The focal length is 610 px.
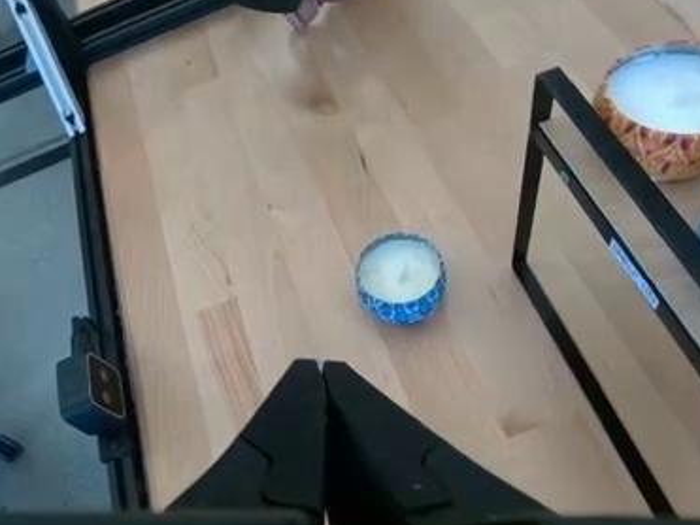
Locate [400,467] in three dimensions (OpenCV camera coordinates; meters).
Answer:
(0.005, 0.023, 0.068)

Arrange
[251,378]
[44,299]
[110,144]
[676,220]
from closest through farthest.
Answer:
[676,220] < [251,378] < [110,144] < [44,299]

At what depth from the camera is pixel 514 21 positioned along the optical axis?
1.935 ft

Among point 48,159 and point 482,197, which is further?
point 48,159

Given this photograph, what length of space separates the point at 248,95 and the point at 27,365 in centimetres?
118.0

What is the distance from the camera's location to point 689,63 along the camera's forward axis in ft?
0.99

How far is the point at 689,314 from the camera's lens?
0.27 metres

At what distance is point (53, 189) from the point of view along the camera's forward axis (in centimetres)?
175.9

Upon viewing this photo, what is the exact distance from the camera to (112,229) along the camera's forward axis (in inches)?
21.27

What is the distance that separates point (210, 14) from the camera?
26.75 inches

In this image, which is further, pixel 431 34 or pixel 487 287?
pixel 431 34

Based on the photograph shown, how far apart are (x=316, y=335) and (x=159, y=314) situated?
0.439 feet

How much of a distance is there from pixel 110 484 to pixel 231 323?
0.15m

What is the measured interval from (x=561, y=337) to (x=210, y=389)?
246 mm

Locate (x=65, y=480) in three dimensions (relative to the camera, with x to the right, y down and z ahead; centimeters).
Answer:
(-63.0, 48.3, 126.8)

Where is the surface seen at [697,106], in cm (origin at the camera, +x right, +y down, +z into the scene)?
(14.8, -6.7, 28.9)

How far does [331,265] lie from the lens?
1.583 ft

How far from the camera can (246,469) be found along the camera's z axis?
65 mm

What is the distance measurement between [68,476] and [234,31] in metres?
1.07

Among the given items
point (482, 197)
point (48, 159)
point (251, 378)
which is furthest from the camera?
point (48, 159)

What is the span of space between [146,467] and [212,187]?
0.25 meters

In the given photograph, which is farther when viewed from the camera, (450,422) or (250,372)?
(250,372)

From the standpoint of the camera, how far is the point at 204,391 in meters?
0.44
